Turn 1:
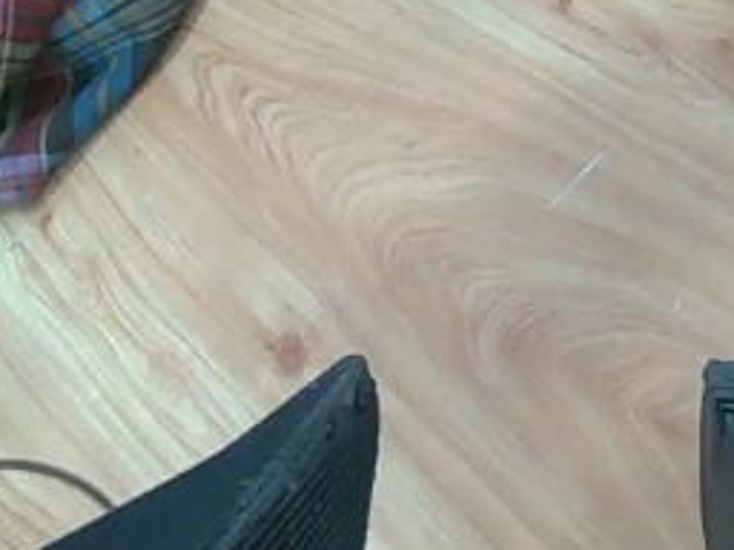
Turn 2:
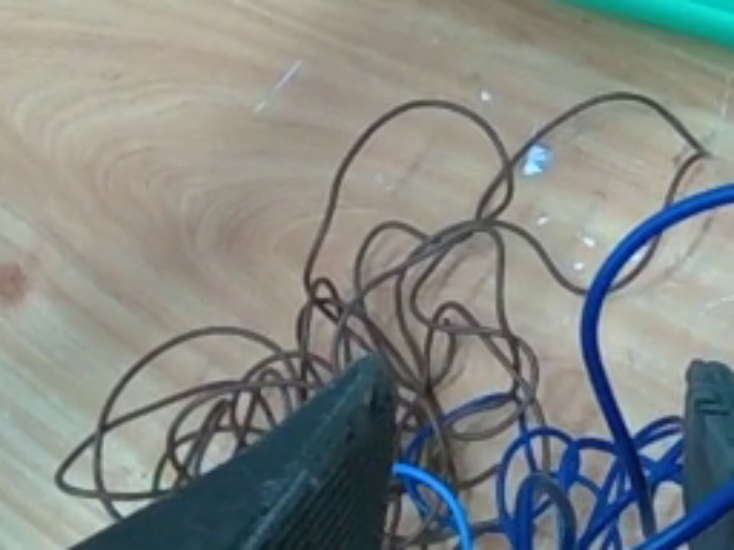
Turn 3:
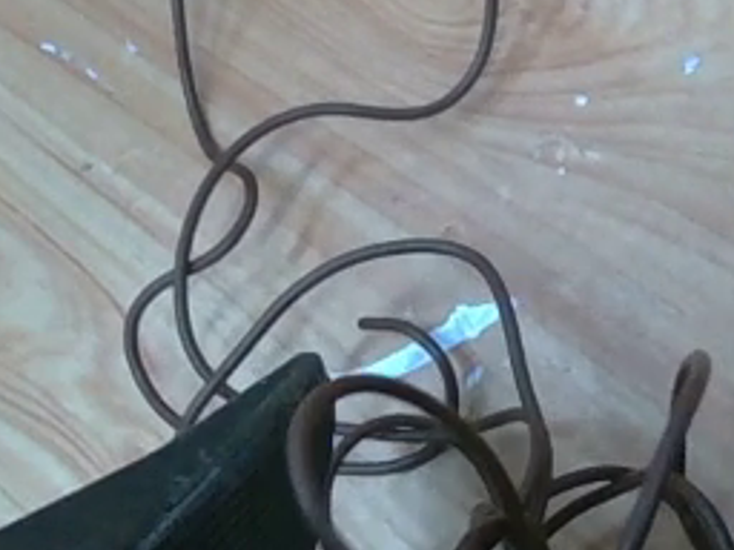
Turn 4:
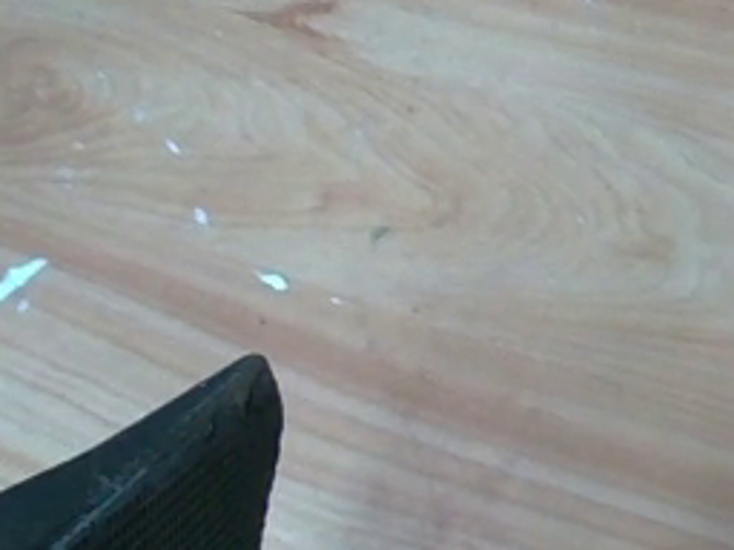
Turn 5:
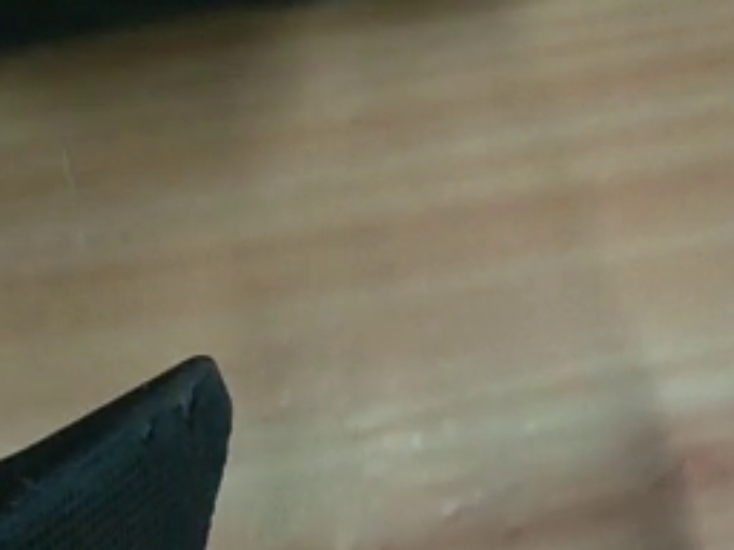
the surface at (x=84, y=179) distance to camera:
222 millimetres
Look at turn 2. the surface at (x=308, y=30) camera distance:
408 millimetres
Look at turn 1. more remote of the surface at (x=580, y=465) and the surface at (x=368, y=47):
the surface at (x=368, y=47)
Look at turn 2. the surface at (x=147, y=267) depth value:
394 millimetres
